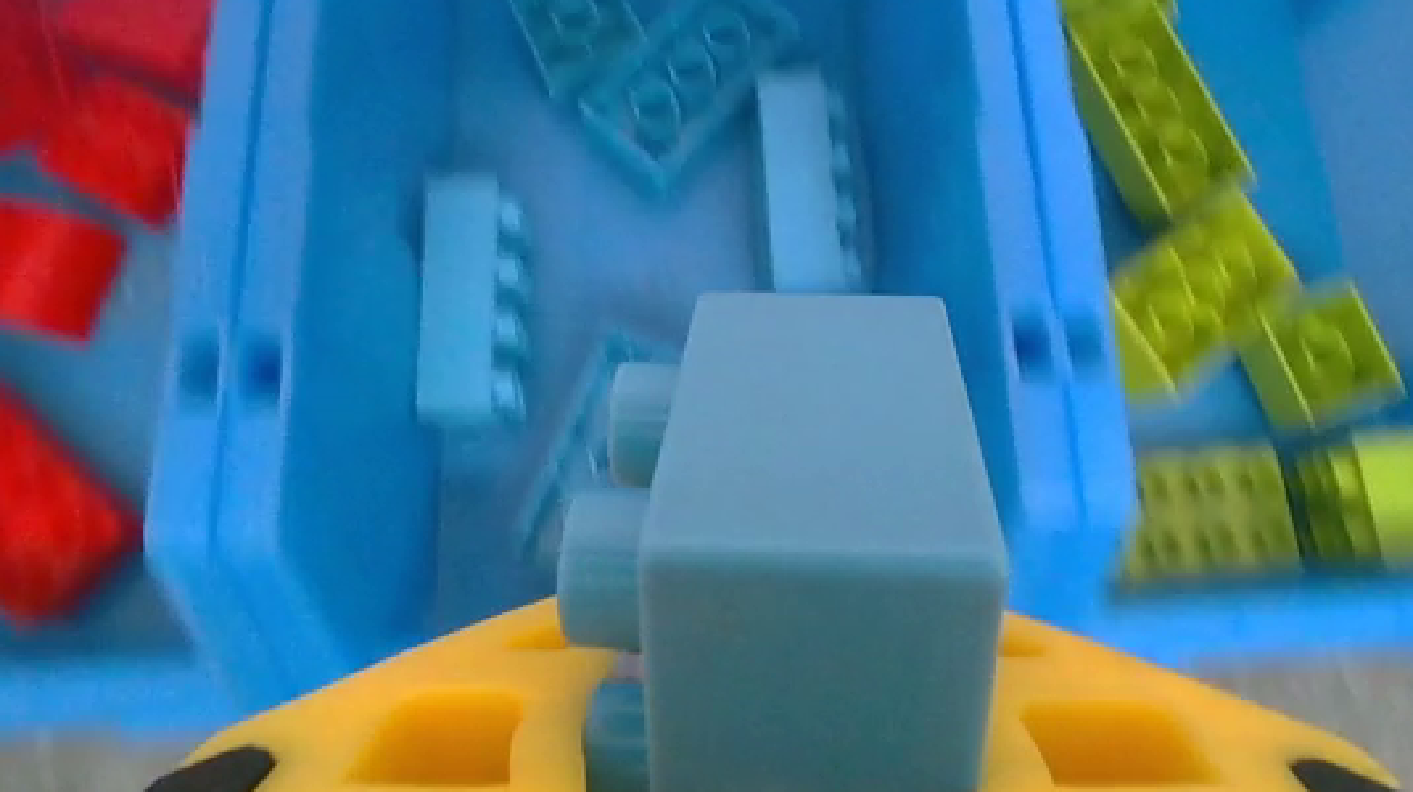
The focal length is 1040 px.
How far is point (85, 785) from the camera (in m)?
0.26
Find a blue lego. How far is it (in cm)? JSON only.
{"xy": [785, 539], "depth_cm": 5.7}
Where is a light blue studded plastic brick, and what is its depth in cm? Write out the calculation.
Position in the image: (474, 281)
Edge pixels: (470, 424), (479, 176)
Apparent size = sqrt((479 - 470)**2 + (424 - 176)**2) = 248 px
Physical size ~ 6.6 cm
Distance from the camera = focal length * physical size / apparent size = 1040 * 6.6 / 248 = 27.7 cm
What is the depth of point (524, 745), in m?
0.07
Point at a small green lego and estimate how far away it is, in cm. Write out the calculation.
Position in the image: (1319, 363)
Edge pixels: (1254, 383), (1379, 333)
Apparent size = sqrt((1379 - 1254)**2 + (383 - 333)**2) = 135 px
Physical size ~ 3.7 cm
Distance from the camera = focal length * physical size / apparent size = 1040 * 3.7 / 135 = 28.5 cm
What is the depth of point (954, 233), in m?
0.23
